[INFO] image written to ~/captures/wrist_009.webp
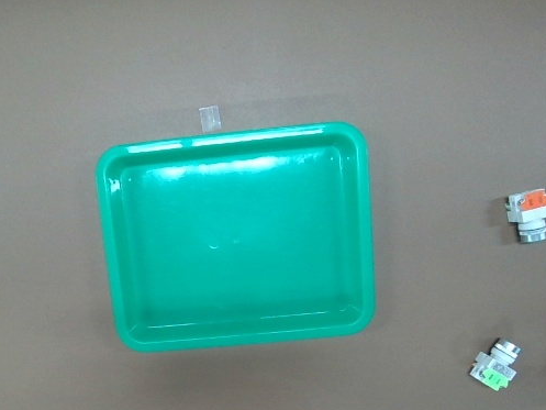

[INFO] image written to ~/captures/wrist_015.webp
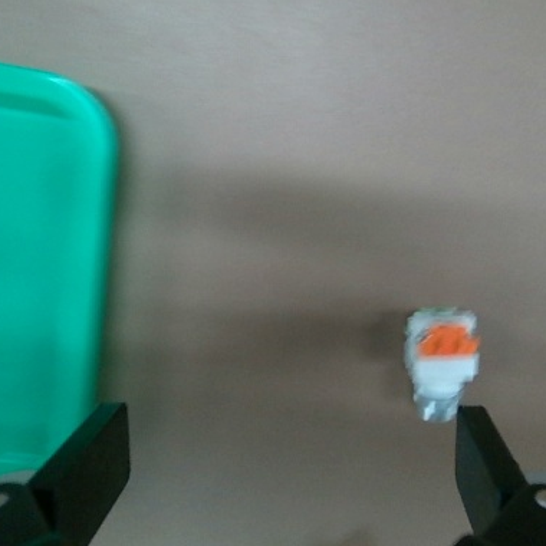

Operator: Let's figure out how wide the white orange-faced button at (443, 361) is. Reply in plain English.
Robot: Around 4.6cm across.
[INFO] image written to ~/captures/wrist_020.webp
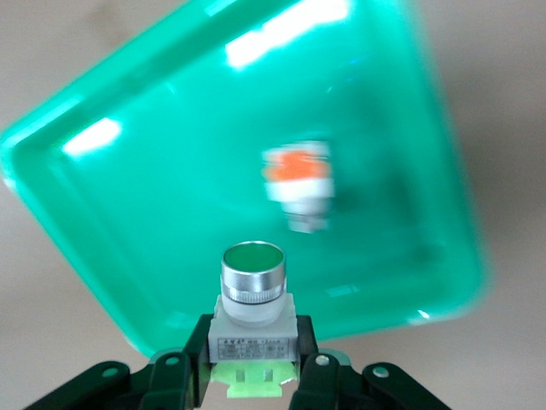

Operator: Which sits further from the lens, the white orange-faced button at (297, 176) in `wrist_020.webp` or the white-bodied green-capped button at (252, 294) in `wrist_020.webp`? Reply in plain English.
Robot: The white orange-faced button is more distant.
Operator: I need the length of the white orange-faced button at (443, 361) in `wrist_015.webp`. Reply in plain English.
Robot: around 7.4cm
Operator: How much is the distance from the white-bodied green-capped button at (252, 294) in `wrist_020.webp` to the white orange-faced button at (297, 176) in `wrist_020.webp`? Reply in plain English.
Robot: They're about 11.9cm apart.
